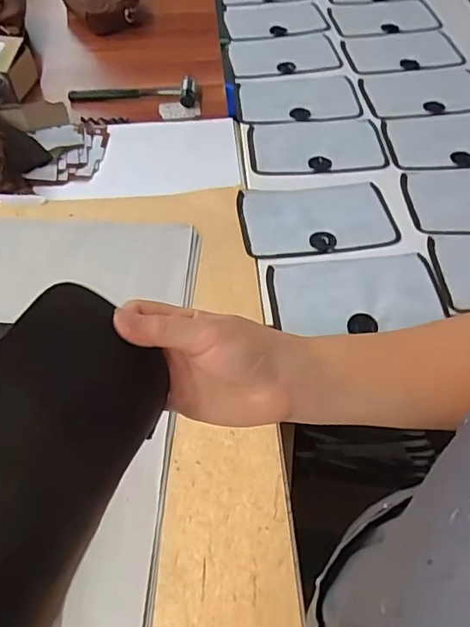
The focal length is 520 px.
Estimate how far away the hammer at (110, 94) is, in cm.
96.3
